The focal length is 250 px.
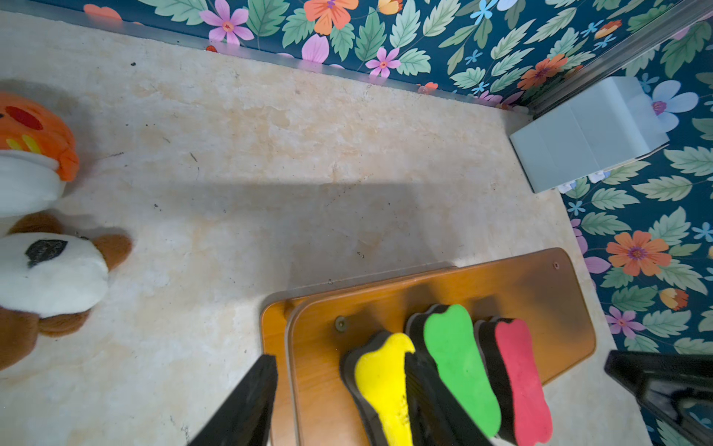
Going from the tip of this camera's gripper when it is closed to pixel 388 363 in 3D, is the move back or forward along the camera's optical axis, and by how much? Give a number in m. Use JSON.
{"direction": "forward", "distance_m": 0.033}

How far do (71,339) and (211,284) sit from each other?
10.5 centimetres

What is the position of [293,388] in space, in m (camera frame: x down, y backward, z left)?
(0.078, -0.127, 0.026)

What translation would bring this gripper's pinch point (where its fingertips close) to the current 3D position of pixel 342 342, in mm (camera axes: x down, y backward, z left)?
(12, -46, 2)

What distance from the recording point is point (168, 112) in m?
0.276

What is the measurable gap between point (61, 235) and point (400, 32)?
47.3 cm

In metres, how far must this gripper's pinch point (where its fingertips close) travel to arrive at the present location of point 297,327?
0.046

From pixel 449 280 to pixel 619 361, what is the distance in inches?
3.87

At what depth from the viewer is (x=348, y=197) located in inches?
13.49

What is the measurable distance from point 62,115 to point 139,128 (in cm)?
6.0

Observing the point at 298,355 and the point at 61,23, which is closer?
the point at 298,355

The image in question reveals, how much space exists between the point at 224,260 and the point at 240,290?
0.110 ft

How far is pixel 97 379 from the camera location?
0.200 metres

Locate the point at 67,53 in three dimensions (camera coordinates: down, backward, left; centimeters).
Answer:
(-16.3, -25.1, 28.2)

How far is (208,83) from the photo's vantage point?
303 millimetres

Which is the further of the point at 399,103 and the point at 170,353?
the point at 399,103

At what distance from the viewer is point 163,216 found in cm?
24.8

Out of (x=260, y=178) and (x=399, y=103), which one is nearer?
(x=260, y=178)

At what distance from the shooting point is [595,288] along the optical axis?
59.3 centimetres

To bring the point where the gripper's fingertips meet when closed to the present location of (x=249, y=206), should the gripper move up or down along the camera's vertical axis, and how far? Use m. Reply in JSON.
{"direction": "up", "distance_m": 0.069}

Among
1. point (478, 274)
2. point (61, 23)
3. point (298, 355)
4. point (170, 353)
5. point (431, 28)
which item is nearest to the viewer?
point (298, 355)

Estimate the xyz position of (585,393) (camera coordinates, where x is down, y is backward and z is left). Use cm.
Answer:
(28.7, -45.0, -43.8)

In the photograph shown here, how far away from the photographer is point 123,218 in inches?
9.21

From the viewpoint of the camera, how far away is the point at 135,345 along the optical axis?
21.5 centimetres

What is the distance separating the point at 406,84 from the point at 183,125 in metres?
0.388

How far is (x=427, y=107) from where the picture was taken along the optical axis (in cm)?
46.7

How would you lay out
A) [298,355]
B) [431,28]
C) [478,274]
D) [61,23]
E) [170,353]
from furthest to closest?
1. [431,28]
2. [61,23]
3. [170,353]
4. [478,274]
5. [298,355]
